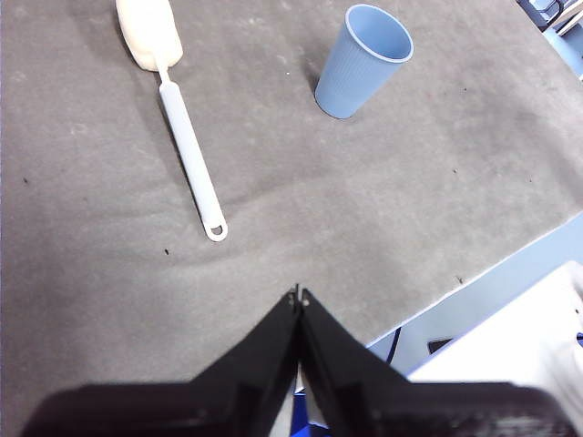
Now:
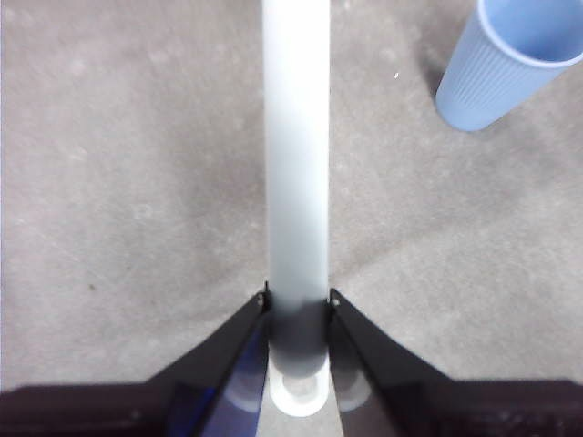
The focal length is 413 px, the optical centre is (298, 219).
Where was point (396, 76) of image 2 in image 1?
[288, 73]
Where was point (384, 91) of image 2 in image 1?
[280, 81]
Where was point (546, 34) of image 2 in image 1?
[386, 51]
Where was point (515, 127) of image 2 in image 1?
[367, 120]
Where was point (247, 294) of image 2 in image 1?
[172, 201]
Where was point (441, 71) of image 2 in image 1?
[318, 76]
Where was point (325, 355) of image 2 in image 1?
moved
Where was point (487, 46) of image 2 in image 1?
[351, 45]
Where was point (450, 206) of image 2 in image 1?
[326, 162]
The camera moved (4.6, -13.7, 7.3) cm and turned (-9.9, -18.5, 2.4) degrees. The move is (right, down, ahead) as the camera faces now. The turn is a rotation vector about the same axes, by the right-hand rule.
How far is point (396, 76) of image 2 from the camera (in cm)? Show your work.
Match in image 1: (288, 73)
Lens distortion: small
With the camera's turn undone = (288, 73) rotated by (9.9, 18.5, -2.4) degrees = (422, -25)
Parallax in y = -25 - 76 = -101 px
Pixels from centre = -25 - 219 = -244 px
Depth = (focal length * move down - pixels from centre * move ahead) / parallax = (413 * (-13.7) - (-244) * 7.3) / (-101) = (-5658.1 - (-1781.2)) / (-101) = -3876.9 / (-101) = 38.4 cm
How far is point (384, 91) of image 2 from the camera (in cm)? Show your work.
Match in image 1: (280, 81)
Lens distortion: small
With the camera's turn undone = (280, 81) rotated by (9.9, 18.5, -2.4) degrees = (413, -14)
Parallax in y = -14 - 91 = -105 px
Pixels from centre = -14 - 219 = -233 px
Depth = (focal length * move down - pixels from centre * move ahead) / parallax = (413 * (-13.7) - (-233) * 7.3) / (-105) = (-5658.1 - (-1700.9)) / (-105) = -3957.2 / (-105) = 37.7 cm
